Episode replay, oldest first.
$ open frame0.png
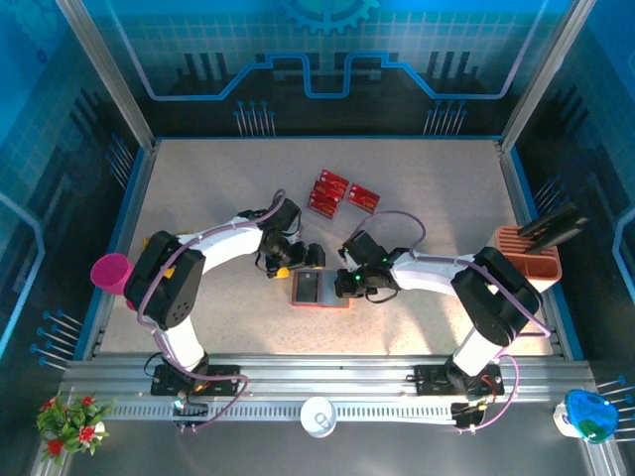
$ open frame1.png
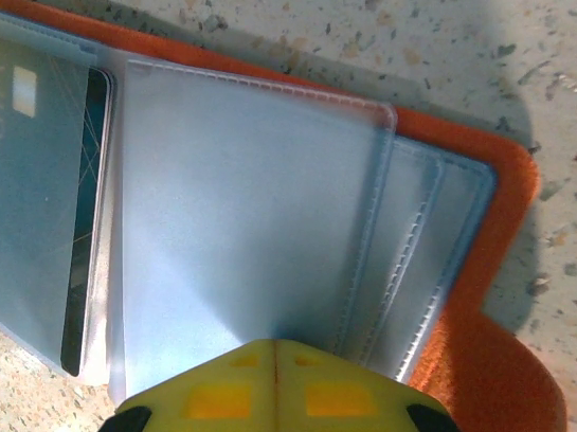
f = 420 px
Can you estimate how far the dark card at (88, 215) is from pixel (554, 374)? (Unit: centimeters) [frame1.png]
10.4 centimeters

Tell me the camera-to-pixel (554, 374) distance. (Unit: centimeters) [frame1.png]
7.4 centimeters

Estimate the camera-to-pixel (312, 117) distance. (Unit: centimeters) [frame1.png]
7.6 centimeters

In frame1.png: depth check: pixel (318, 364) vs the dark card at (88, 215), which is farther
The dark card at (88, 215)

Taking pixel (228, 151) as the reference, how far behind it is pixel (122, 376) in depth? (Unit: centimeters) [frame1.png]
3.3 centimeters

